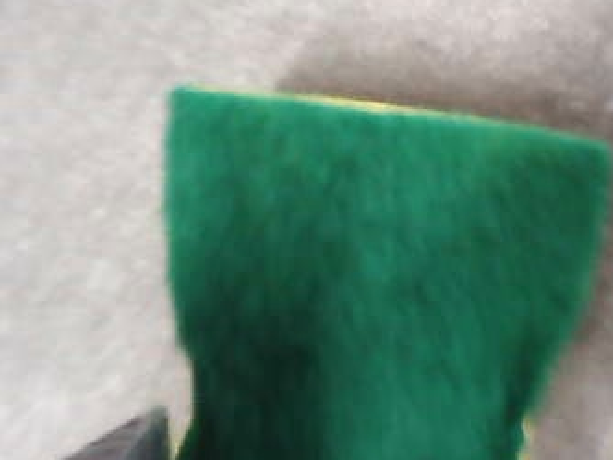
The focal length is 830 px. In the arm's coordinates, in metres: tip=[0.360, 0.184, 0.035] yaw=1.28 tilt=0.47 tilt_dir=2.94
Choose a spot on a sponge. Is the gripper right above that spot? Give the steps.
Sponge: at (373, 364)
Spot straight below the gripper: (396, 429)
Error right in the image ≈ -0.003 m
Error up in the image ≈ 0.011 m
Image right, in the arm's axes = (cos(yaw), sin(yaw)) = (cos(1.28), sin(1.28)) = (0.287, 0.958)
Image up, in the arm's axes = (-sin(yaw), cos(yaw)) = (-0.958, 0.287)
Move = error right × image right + error up × image up = -0.003 × (0.287, 0.958) + 0.011 × (-0.958, 0.287) = (-0.011, 0.000) m
New position = tip + move = (0.360, 0.184) + (-0.011, 0.000) = (0.349, 0.184) m
Length of the move = √((-0.011)² + 0.000²) = 0.011 m
Lined up (within 0.02 m)? 0.011 < 0.02, so yes
